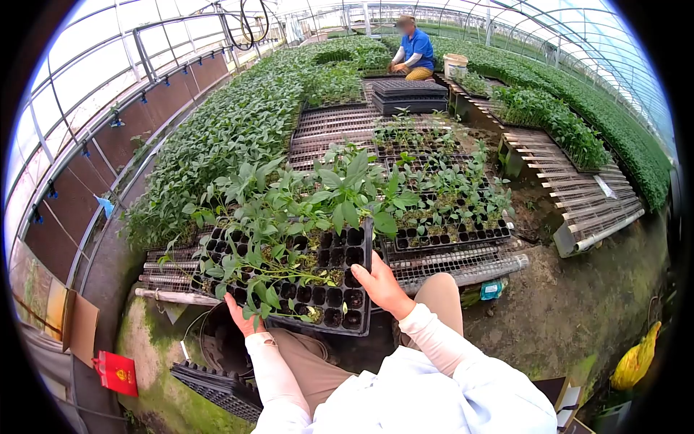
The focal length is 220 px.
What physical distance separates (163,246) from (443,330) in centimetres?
145.5

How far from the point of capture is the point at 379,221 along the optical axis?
1.239ft

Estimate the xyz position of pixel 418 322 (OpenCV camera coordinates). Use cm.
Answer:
(12.5, 17.6, 34.8)

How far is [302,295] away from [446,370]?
0.361m

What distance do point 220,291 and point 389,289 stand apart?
33.8 centimetres

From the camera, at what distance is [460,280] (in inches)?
28.81

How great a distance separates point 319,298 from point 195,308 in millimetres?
945

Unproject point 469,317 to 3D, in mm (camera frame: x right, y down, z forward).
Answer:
(596, 466, 894)

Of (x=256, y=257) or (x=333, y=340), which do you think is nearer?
(x=256, y=257)

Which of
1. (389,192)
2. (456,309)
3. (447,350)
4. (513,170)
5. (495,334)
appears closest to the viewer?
(447,350)

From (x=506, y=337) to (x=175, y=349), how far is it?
192.0 cm

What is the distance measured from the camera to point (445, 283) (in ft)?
1.790

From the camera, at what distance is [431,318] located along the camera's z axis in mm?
355

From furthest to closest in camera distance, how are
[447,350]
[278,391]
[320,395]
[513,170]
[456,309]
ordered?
[513,170] > [456,309] > [320,395] > [278,391] > [447,350]

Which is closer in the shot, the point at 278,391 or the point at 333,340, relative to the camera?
the point at 278,391

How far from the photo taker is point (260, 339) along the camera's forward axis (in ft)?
1.462

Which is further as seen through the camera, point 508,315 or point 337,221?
point 508,315

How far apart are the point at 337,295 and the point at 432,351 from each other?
225mm

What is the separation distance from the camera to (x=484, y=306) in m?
0.908

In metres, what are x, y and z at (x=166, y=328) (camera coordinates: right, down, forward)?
(-1.252, 0.738, 1.020)

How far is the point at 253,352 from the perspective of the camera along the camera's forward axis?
42.5 centimetres

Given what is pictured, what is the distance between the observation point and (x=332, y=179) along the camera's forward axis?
350 millimetres

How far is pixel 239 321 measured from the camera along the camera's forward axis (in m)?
0.473
